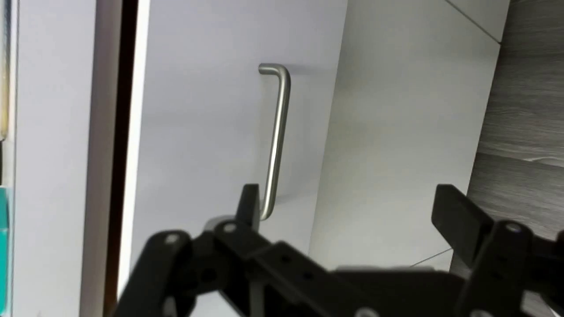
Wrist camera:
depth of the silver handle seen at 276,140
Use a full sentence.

The camera is separated from the silver handle seen at 276,140 by 21.2 centimeters.

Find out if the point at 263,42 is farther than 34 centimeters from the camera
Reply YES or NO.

NO

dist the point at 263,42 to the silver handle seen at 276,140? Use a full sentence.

As the crow flies, the point at 263,42 to the silver handle seen at 276,140 is 7.1 centimeters.

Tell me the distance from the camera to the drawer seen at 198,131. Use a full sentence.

The drawer seen at 198,131 lies at roughly 20.6 centimeters from the camera.

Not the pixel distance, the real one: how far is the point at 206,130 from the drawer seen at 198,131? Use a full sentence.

Between the point at 206,130 and the drawer seen at 198,131, the distance is 0.6 centimeters.

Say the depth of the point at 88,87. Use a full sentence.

Along the camera's viewing axis, the point at 88,87 is 20.9 centimeters out.

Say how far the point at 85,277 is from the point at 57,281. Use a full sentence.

A straight line from the point at 85,277 to the point at 57,281 would be 1.7 centimeters long.

